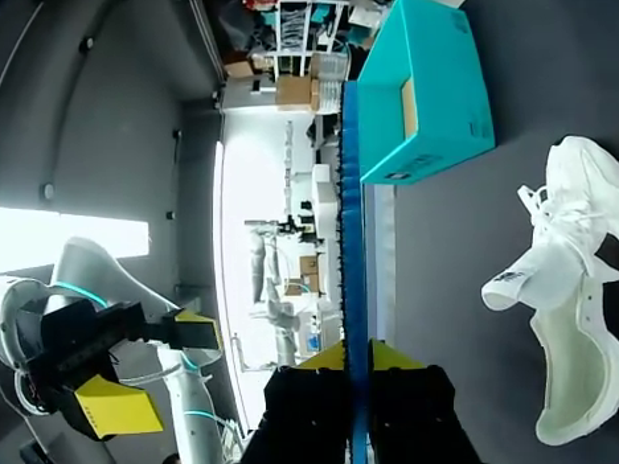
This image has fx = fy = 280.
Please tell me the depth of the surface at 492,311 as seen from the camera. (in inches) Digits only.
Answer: 14.0
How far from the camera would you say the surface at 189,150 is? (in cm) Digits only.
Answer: 465.2
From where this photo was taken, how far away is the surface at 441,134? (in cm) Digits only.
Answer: 33.4
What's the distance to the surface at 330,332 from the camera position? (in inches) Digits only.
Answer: 160.4
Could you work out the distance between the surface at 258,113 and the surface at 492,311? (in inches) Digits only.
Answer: 199.4
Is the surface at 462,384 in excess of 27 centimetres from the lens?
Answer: yep
